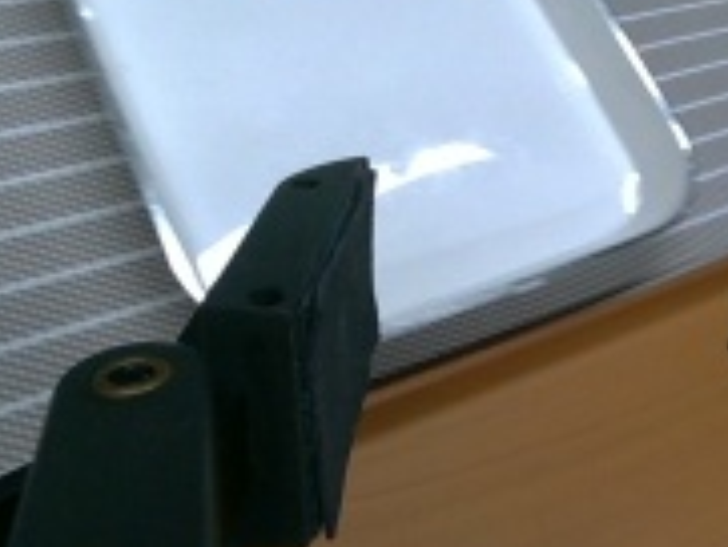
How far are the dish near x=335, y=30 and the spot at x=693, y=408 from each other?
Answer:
approx. 5.7 in
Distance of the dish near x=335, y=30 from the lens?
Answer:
approx. 9.9 in
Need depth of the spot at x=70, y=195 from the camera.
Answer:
approx. 8.4 in
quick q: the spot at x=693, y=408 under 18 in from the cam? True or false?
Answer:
true
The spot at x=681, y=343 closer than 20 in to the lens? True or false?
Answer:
true
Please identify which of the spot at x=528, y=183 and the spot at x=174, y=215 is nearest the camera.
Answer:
the spot at x=174, y=215
